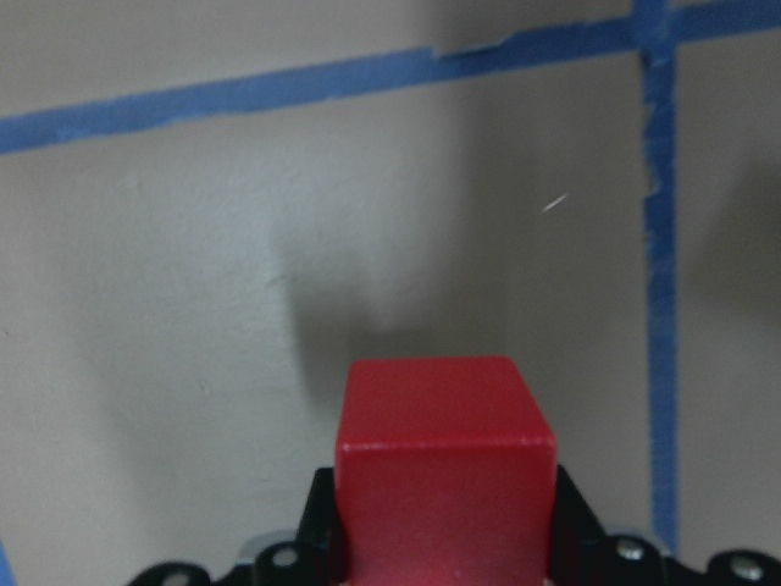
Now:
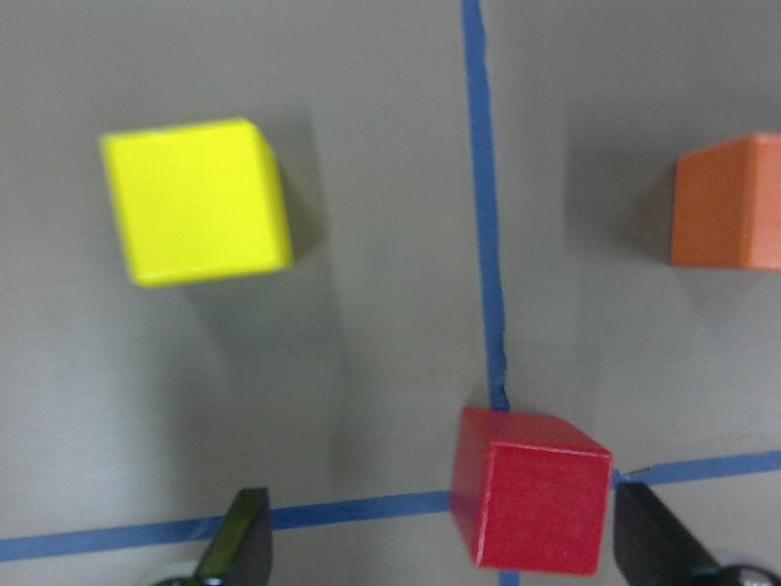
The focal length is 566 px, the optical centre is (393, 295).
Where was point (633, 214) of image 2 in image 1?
out of view
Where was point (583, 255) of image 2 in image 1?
out of view
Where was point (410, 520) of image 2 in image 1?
out of view
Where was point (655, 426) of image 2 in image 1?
out of view
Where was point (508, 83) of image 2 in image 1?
out of view
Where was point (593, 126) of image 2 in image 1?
out of view
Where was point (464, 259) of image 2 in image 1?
out of view
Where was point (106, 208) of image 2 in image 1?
out of view
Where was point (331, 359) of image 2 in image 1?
out of view
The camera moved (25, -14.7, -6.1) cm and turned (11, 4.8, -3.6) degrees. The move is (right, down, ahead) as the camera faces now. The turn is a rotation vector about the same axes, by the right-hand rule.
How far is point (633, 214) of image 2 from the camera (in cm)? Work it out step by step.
In image 1: out of view, so can't triangulate
Depth ≈ 25.6 cm
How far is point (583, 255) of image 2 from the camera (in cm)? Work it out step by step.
In image 1: out of view, so can't triangulate
Depth ≈ 25.5 cm
